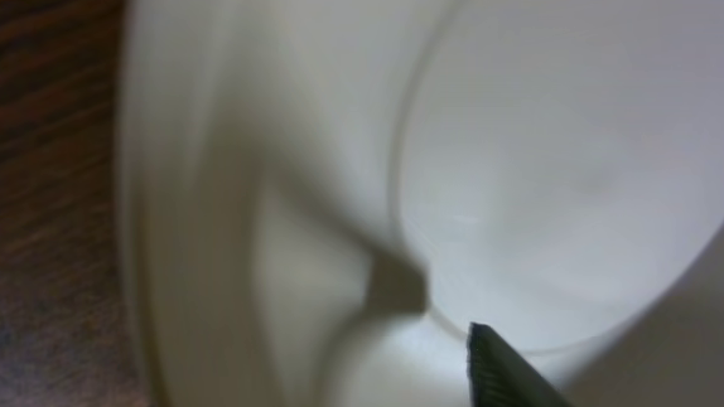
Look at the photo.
I wonder if point 259,170 is further away from the camera than point 714,49. No.
Work out how far point 32,130 is from the camera's viewpoint. Roughly 7.3 cm.
Where along the depth axis is point 73,378, counting from the camera? Roughly 8.8 cm.
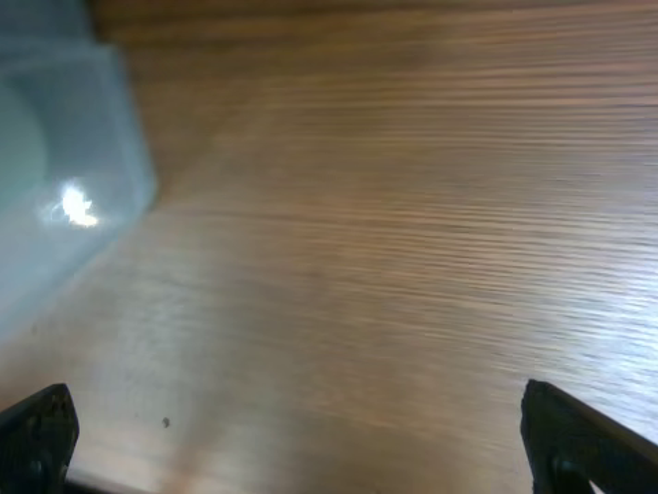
I wonder if point 444,428 is further away from the camera than point 390,142. Yes.
Work out how far point 368,142 is from the camera's viewpoint. Roughly 16.4 cm.
Where along the depth axis is point 124,213, counting from the camera? Roughly 20.8 cm.
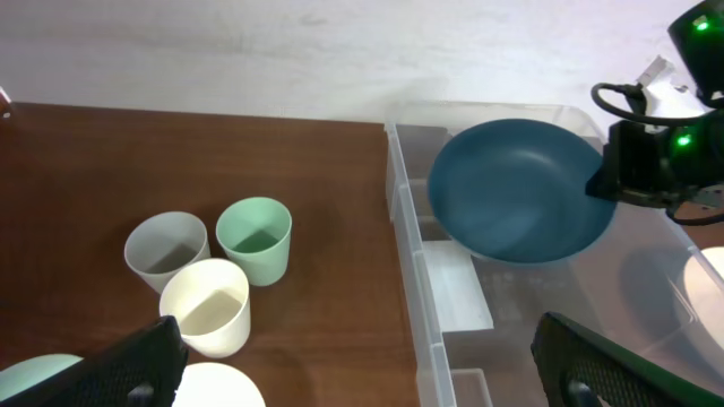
I wonder if point 543,349 is further away from the camera than point 178,147. No.
Work out how far point 156,390 is from the camera's viewpoint. Roughly 8.3 cm.
Where along the depth axis is point 347,176, counting from the camera? Roughly 56.2 cm.
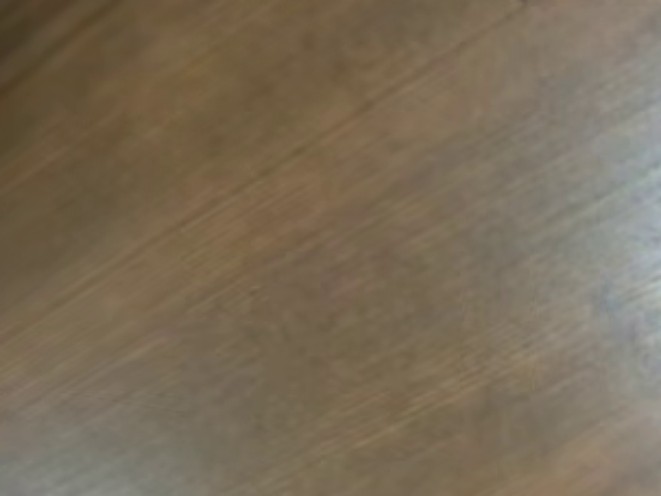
Work out how far point 5,46 is from the camera's viewpoint. Roughly 23.7 cm.
Where along the depth axis is point 282,99, counting from the camera? Roughly 23.9 cm.
